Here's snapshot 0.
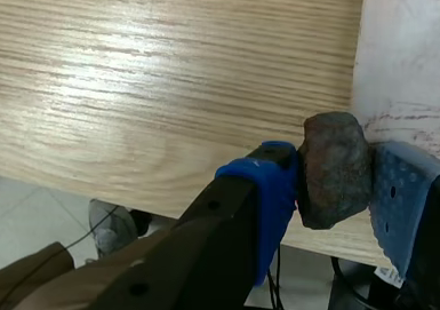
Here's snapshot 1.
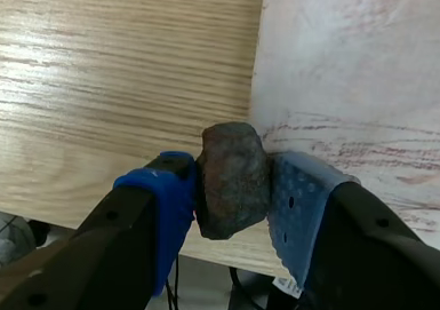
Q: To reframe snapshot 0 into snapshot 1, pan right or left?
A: Right
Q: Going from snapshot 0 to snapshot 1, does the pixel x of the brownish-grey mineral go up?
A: No
